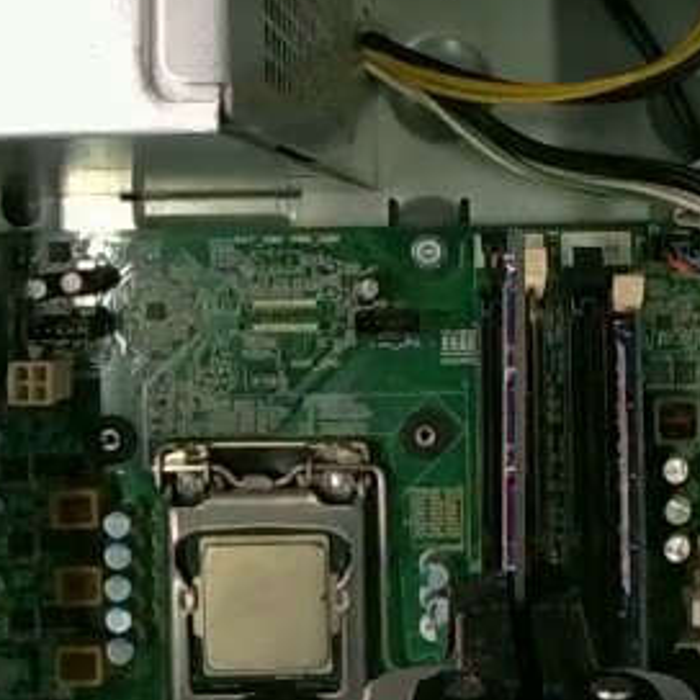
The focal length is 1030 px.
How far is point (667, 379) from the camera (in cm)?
23.9
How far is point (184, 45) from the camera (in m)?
0.101
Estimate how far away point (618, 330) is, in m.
0.227
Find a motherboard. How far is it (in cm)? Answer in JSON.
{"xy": [91, 487], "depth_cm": 23.6}
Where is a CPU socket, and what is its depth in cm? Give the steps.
Position in the image: (274, 521)
Opposite edges: (173, 582), (383, 568)
Apparent size = sqrt((383 - 173)^2 + (582 - 568)^2) = 210 px
Physical size ≈ 4.8 cm
Depth = focal length * physical size / apparent size = 1030 * 4.8 / 210 = 23.5 cm
